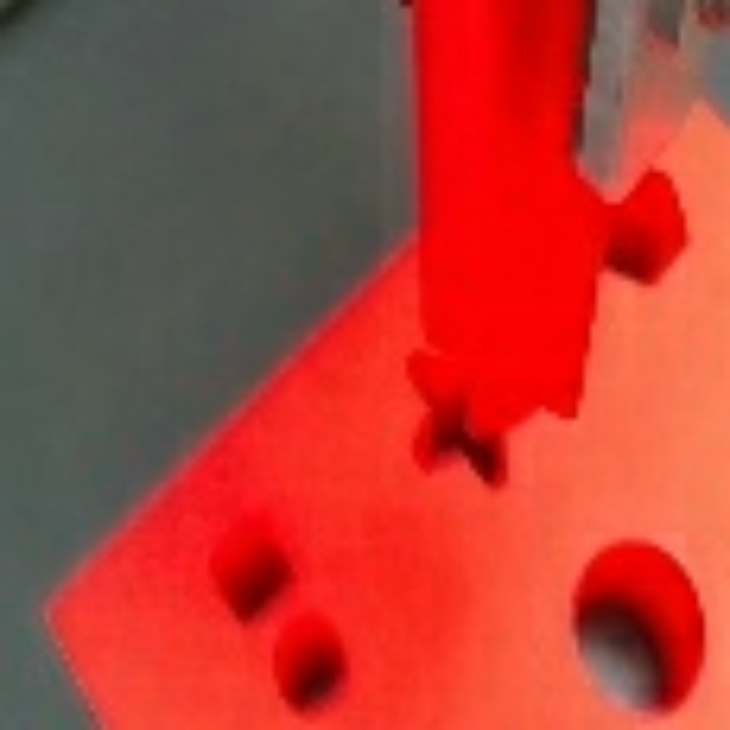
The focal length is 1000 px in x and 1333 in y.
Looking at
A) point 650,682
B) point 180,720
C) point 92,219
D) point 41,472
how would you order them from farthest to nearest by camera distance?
point 92,219, point 41,472, point 650,682, point 180,720

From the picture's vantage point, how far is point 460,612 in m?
0.272

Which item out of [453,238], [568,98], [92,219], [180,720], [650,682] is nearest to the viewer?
[568,98]

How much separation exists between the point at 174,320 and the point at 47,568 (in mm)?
74

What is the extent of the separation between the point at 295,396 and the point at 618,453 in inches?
3.71

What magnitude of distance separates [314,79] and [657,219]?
142 mm

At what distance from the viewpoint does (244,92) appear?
0.390 metres

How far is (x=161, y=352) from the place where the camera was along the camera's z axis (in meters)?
0.357

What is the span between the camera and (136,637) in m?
0.276

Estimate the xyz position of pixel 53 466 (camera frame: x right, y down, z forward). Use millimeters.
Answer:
(-103, 25, 346)

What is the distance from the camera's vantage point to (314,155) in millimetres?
379

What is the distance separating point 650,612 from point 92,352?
199 mm

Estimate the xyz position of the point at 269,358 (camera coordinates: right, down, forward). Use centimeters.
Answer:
(-3.2, -0.2, 35.4)

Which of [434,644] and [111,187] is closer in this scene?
[434,644]

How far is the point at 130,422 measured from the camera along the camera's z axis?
35.0 cm

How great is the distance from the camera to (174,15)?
1.325 feet

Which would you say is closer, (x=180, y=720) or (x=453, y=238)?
(x=453, y=238)

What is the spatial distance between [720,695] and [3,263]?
267 mm

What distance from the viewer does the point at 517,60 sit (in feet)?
0.446

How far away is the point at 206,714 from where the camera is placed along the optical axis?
269 mm

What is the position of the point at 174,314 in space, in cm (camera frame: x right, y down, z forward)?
(-6.7, -1.4, 36.1)

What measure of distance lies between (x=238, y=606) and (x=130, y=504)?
62mm
